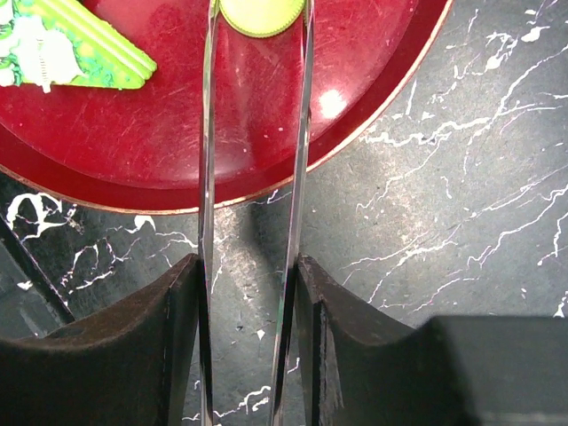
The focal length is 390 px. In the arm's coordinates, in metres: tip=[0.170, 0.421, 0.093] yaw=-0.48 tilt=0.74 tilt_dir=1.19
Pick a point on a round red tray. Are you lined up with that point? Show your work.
Round red tray: pixel (98, 145)
Spot straight below the gripper: (263, 229)
Error right in the picture: about -0.092 m
Error up in the picture: about 0.048 m
Picture right, in the arm's axes = (cos(yaw), sin(yaw)) = (cos(-0.48), sin(-0.48)) = (0.887, -0.462)
Picture up, in the arm's axes = (-sin(yaw), cos(yaw)) = (0.462, 0.887)
Move = error right * picture right + error up * picture up = -0.092 * (0.887, -0.462) + 0.048 * (0.462, 0.887) = (-0.059, 0.085) m
Goal = tip + move = (0.170, 0.421) + (-0.059, 0.085) = (0.111, 0.506) m
Length of the move = sqrt((-0.059)^2 + 0.085^2) = 0.103 m
Lined up (within 0.02 m)? 0.103 >= 0.02, so no
